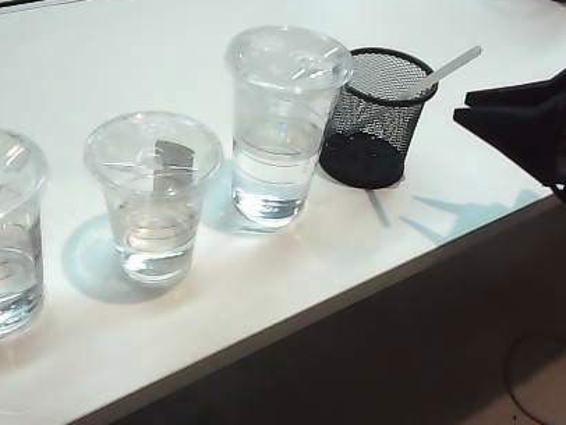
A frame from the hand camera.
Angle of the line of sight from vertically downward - 48°
